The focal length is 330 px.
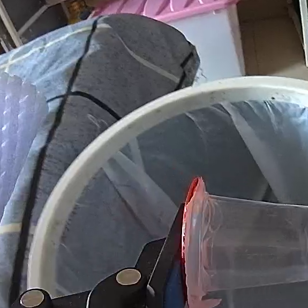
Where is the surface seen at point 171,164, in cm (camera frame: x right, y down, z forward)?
(1.5, 0.9, 28.3)

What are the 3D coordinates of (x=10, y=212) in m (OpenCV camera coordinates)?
(-0.114, 0.045, 0.237)

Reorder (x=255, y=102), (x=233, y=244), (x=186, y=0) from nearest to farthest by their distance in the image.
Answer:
(x=233, y=244), (x=255, y=102), (x=186, y=0)

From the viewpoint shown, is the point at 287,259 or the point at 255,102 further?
the point at 255,102

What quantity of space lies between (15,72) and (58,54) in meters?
0.080

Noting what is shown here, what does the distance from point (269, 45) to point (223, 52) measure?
33.2 centimetres

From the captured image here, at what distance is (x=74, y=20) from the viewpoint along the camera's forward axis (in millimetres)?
1374

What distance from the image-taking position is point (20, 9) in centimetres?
113.9

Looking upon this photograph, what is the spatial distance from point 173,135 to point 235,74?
0.809 metres

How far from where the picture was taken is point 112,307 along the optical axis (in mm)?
73

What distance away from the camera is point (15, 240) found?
21.8 centimetres

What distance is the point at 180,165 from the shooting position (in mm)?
286

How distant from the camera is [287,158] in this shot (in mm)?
248

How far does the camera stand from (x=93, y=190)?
24.7 centimetres

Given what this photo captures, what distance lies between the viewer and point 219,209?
10.9 centimetres

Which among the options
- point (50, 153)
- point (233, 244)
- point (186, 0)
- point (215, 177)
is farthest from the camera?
point (186, 0)

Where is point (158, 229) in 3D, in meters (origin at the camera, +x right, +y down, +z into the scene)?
(0.002, 0.065, 0.284)

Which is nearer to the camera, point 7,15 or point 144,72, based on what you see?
point 144,72

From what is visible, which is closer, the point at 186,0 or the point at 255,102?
the point at 255,102

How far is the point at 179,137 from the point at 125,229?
87mm

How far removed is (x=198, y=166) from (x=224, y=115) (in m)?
0.056

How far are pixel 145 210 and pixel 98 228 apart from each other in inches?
1.95

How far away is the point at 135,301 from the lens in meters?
0.077
